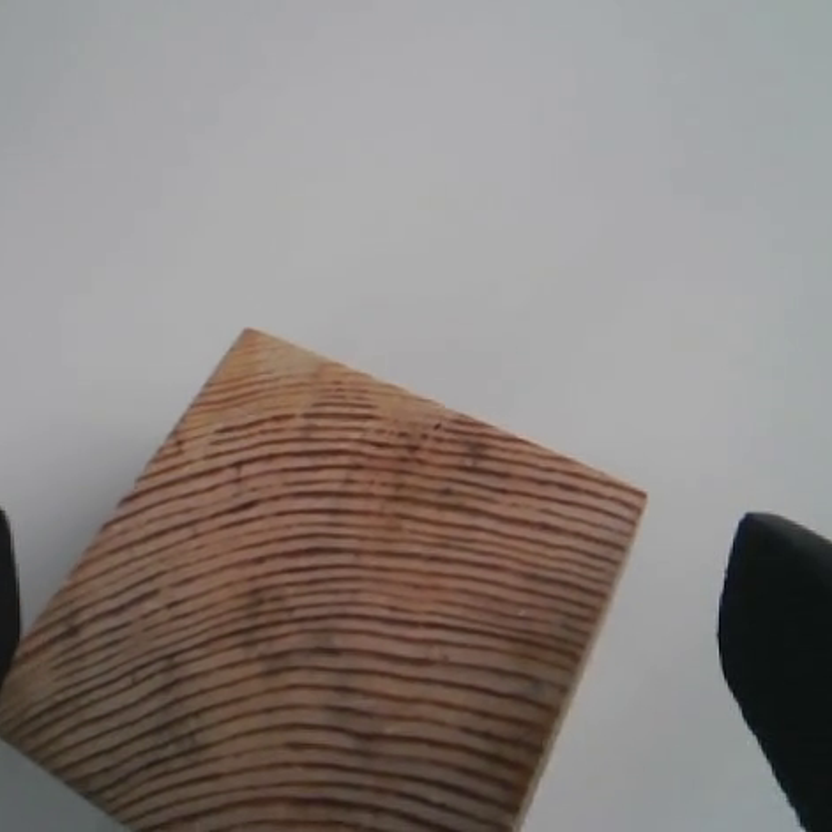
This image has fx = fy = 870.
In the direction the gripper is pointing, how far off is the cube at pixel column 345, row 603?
0.5 inches

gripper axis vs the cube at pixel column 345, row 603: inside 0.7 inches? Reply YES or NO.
YES

